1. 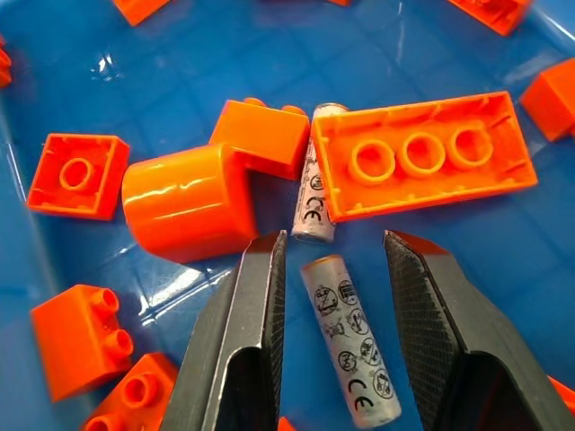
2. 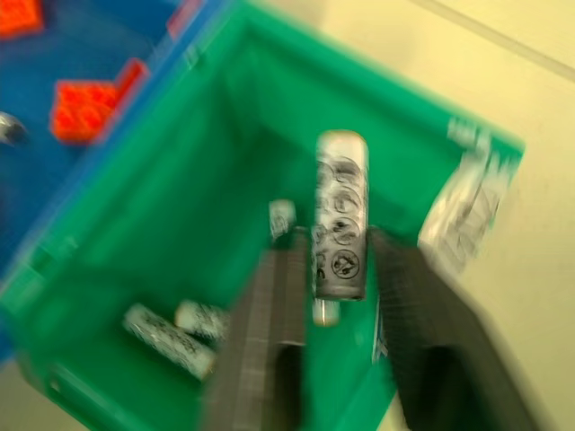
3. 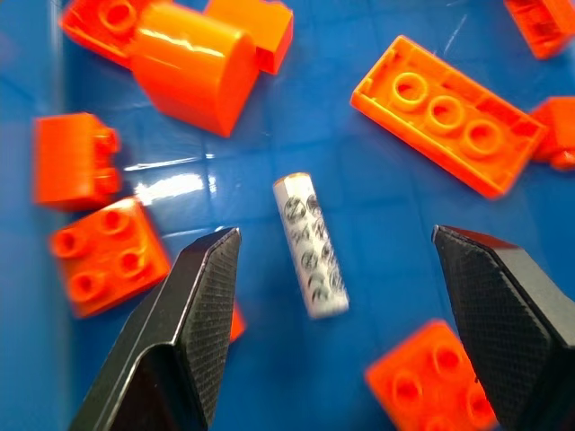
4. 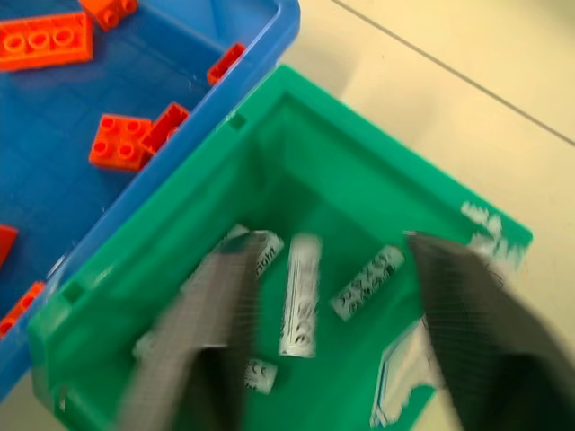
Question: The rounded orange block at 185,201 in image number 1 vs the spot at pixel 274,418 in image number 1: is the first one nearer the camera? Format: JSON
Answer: {"result": false}

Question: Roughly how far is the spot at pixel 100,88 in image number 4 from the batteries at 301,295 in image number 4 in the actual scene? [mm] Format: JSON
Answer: {"result_mm": 184}

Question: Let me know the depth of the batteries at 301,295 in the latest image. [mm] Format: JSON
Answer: {"result_mm": 168}

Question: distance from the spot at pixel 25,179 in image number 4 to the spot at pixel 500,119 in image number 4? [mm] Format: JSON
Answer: {"result_mm": 309}

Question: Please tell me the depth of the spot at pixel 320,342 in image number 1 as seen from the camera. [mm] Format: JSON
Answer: {"result_mm": 111}

